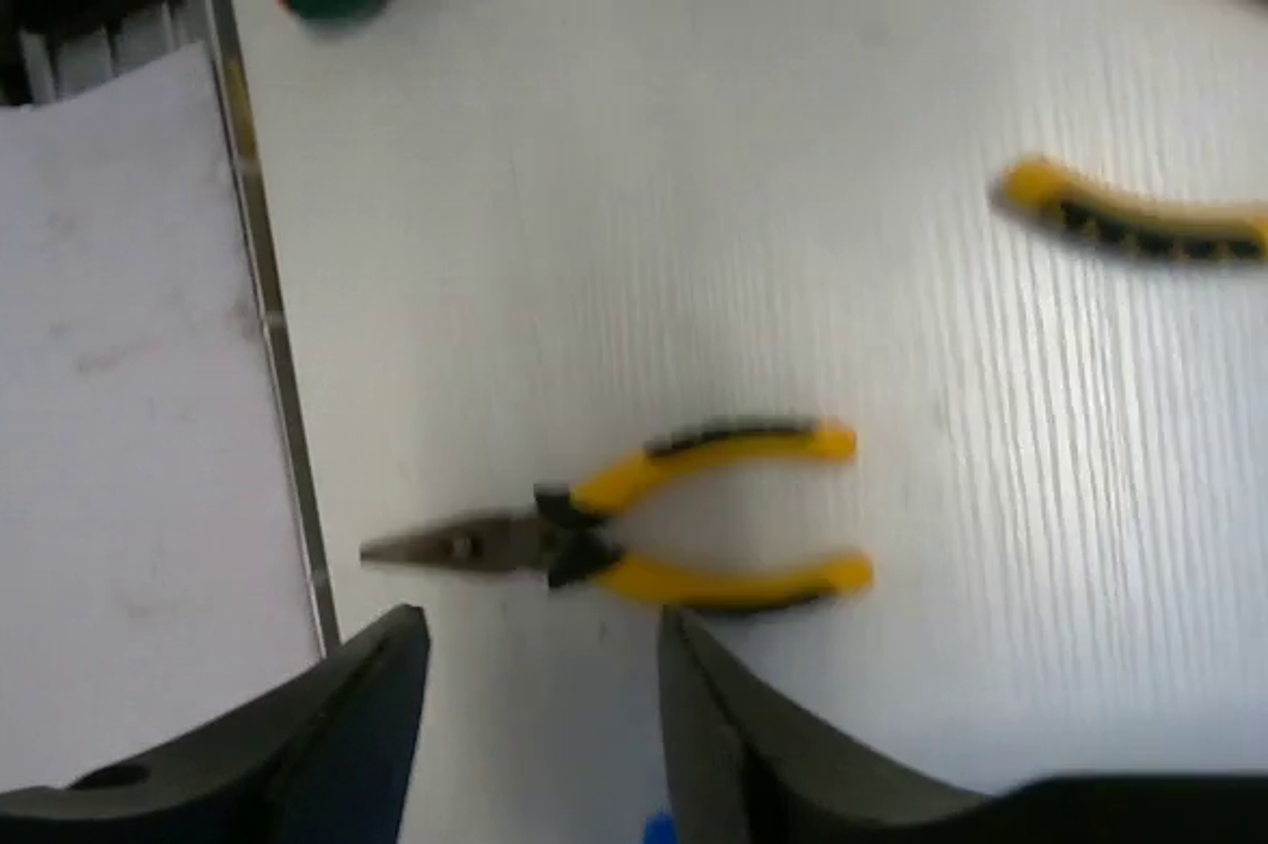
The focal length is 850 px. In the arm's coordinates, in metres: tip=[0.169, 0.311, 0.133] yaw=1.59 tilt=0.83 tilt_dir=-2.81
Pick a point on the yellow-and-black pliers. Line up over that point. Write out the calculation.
Yellow-and-black pliers: at (556, 538)
Spot straight below the gripper: (678, 546)
Error right in the picture ≈ -0.037 m
Error up in the picture ≈ 0.002 m
Picture right, in the arm's axes = (cos(yaw), sin(yaw)) = (cos(1.59), sin(1.59)) = (-0.019, 1.000)
Picture up, in the arm's axes = (-sin(yaw), cos(yaw)) = (-1.000, -0.019)
Move = error right × picture right + error up × picture up = -0.037 × (-0.019, 1.000) + 0.002 × (-1.000, -0.019) = (-0.001, -0.037) m
New position = tip + move = (0.169, 0.311) + (-0.001, -0.037) = (0.168, 0.274) m
Distance to move = √((-0.001)² + (-0.037)²) = 0.037 m
Already lined up (within 0.02 m)? 0.037 ≥ 0.02, so no
